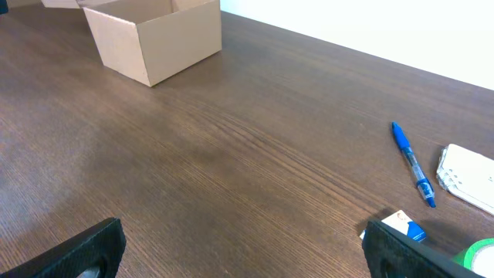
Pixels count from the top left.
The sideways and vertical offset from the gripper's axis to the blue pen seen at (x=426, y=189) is 20.4 centimeters right and 9.8 centimeters down.
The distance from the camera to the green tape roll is 18.6 centimeters.
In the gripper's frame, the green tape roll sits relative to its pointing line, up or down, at 8.8 centimeters down.
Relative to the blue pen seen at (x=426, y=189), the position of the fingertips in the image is lower.
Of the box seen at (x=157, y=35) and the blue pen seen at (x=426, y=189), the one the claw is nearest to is the blue pen.
